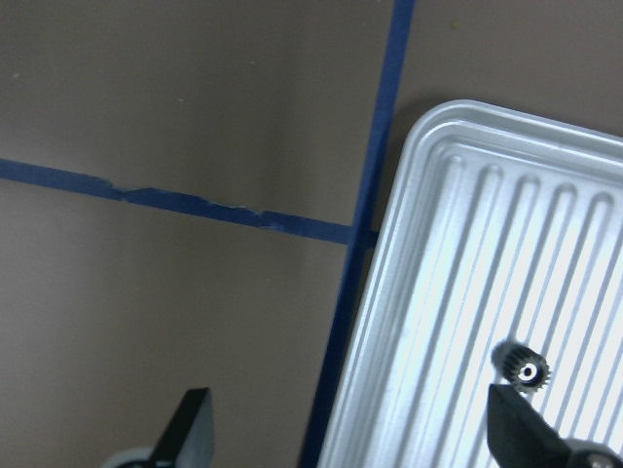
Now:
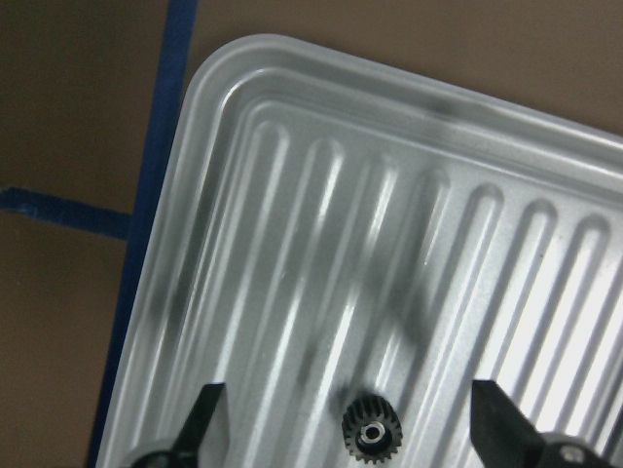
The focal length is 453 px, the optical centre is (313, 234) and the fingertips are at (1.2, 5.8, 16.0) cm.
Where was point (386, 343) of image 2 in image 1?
[531, 311]
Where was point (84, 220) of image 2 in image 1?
[317, 232]
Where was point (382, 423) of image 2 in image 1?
[534, 364]
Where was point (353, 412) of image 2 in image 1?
[513, 358]
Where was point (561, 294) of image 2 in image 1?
out of view
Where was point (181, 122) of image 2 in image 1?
[401, 161]
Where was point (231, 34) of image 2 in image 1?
[427, 98]
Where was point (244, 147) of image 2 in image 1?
[435, 176]
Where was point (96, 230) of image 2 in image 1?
[326, 239]
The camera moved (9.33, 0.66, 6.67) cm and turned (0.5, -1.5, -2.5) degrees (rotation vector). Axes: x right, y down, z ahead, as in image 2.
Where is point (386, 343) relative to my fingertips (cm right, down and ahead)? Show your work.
Same point in image 1: (531, 311)
Lens distortion: small
Corrected for the turn = (531, 311) rotated by (-0.5, 1.5, 2.5) degrees = (542, 326)
Shift in x = 542 - 386 = 156 px
Pixels from centre = 542 - 313 = 229 px
Depth = (focal length · move right - pixels from centre · move ahead) / shift = (453 · 9.33 - 229 · 6.67) / 156 = (4226.49 - 1527.43) / 156 = 2699.06 / 156 = 17.3 cm
Right of the camera = (x - centre x) · depth / focal length = (386 - 313) · 17.3 / 453 = 2.8 cm
Down from the camera = (y - centre y) · depth / focal length = (343 - 234) · 17.3 / 453 = 4.2 cm
From the fingertips = (right, down, depth) - fingertips = (2.8, 4.2, 17.3) - (1.2, 5.8, 16.0) = (1.6, -1.6, 1.3) cm
Between the fingers? maybe
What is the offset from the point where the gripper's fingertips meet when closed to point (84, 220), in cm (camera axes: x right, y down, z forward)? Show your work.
Same point in image 1: (317, 232)
Lens distortion: small
Corrected for the turn = (317, 232) rotated by (-0.5, 1.5, 2.5) degrees = (329, 236)
Shift in x = 329 - 84 = 245 px
Pixels from centre = 329 - 313 = 16 px
Depth = (focal length · move right - pixels from centre · move ahead) / shift = (453 · 9.33 - 16 · 6.67) / 245 = (4226.49 - 106.72) / 245 = 4119.77 / 245 = 16.8 cm
Right of the camera = (x - centre x) · depth / focal length = (84 - 313) · 16.8 / 453 = -8.5 cm
Down from the camera = (y - centre y) · depth / focal length = (220 - 234) · 16.8 / 453 = -0.5 cm
From the fingertips = (right, down, depth) - fingertips = (-8.5, -0.5, 16.8) - (1.2, 5.8, 16.0) = (-9.7, -6.3, 0.8) cm
Between the fingers? no
